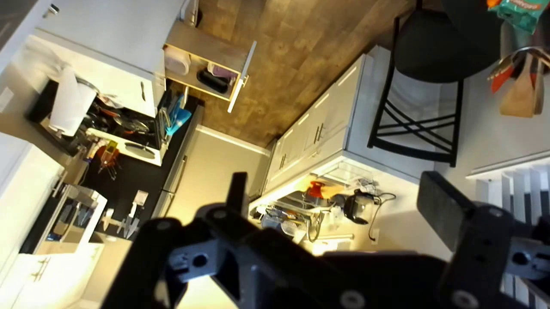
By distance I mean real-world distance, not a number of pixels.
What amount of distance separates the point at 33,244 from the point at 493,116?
2.740 meters

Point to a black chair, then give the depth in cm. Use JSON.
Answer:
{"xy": [430, 46], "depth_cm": 161.1}

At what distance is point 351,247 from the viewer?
9.484ft

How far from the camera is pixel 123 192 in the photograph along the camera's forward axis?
3638 mm

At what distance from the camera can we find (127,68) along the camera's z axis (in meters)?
1.654

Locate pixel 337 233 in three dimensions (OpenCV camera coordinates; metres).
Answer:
(0.635, 0.814, 3.278)

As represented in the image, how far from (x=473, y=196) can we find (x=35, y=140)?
9.156 feet

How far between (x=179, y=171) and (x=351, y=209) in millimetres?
2555

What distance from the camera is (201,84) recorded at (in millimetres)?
2222

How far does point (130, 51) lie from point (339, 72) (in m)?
1.786

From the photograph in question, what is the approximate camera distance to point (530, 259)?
4.42 inches

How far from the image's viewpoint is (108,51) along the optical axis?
1643 millimetres

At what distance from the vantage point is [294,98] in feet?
11.358

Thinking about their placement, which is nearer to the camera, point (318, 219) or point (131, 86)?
point (131, 86)

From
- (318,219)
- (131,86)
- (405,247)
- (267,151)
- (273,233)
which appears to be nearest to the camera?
(273,233)

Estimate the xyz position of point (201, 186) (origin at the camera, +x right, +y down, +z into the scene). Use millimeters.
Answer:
(-1103, 464, 4600)

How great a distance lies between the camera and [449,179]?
196.5 cm

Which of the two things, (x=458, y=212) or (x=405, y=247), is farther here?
(x=405, y=247)
